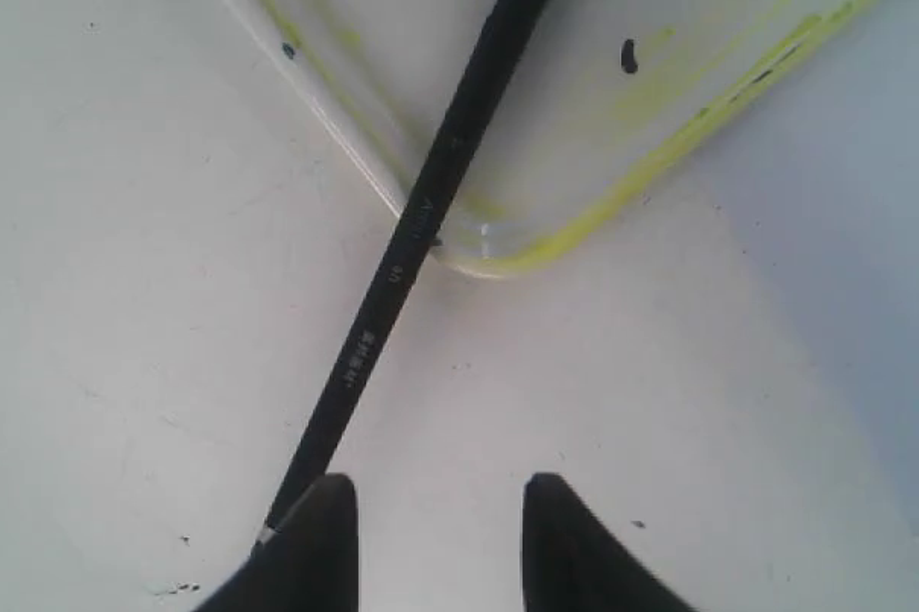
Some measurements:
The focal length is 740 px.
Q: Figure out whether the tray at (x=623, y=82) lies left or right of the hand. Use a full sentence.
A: In this image, the tray sits on the gripper's right.
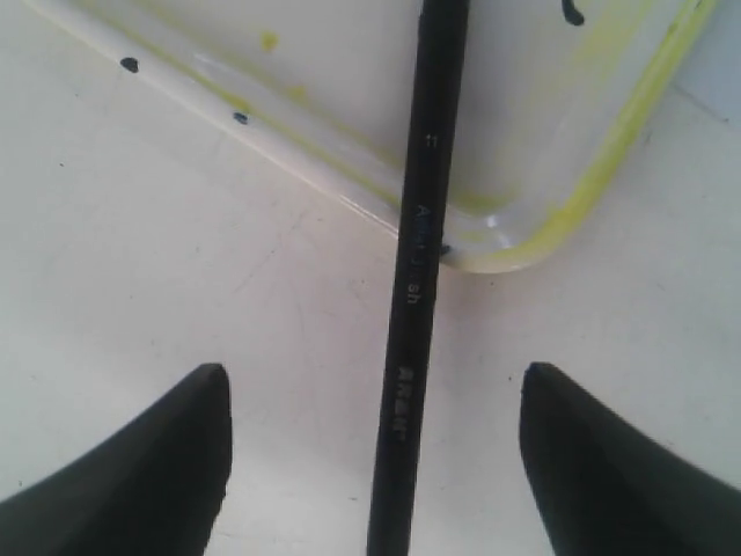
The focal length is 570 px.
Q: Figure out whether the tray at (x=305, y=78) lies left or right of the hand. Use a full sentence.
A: In this image, the tray sits on the gripper's left.
